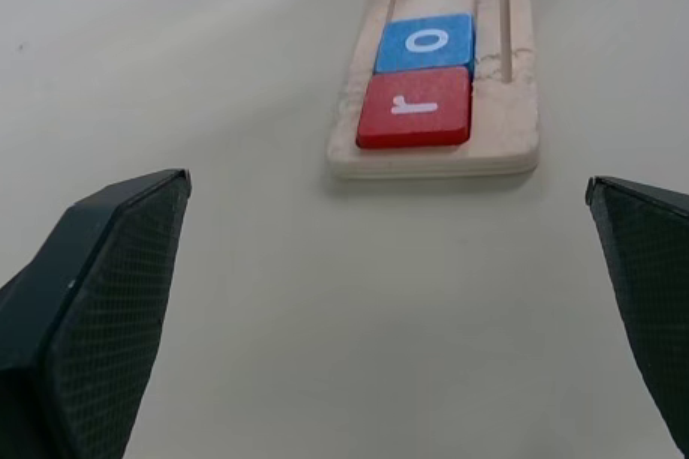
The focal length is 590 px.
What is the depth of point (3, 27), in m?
0.383
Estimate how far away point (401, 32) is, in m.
0.224
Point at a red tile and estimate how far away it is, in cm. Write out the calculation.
Location: (419, 108)
Opposite edges: (362, 110), (470, 105)
Apparent size = sqrt((470 - 362)^2 + (110 - 105)^2) = 108 px
Actual size ≈ 3.5 cm
Depth = focal length * actual size / apparent size = 590 * 3.5 / 108 = 19.1 cm
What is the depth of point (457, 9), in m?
0.245
